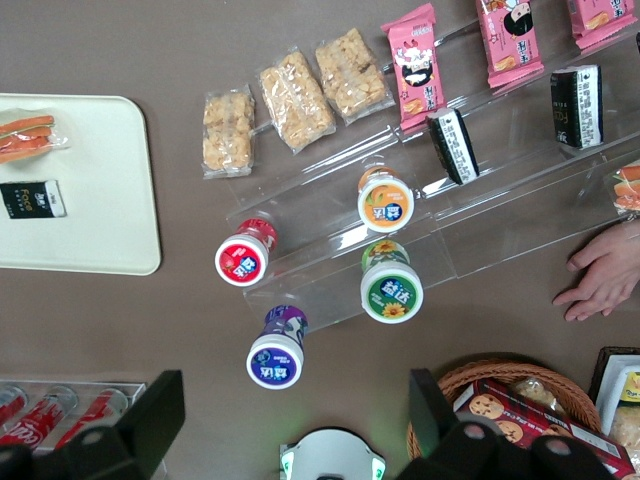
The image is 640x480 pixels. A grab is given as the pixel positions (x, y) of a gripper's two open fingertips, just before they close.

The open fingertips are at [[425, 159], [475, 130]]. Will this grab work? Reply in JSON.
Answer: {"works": true}

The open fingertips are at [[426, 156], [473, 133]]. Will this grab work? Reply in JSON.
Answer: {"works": true}

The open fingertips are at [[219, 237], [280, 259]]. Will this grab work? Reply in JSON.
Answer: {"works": true}

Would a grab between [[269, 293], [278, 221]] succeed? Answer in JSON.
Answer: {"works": false, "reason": "slips"}

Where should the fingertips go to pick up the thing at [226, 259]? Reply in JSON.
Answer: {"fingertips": [[220, 233], [275, 272]]}

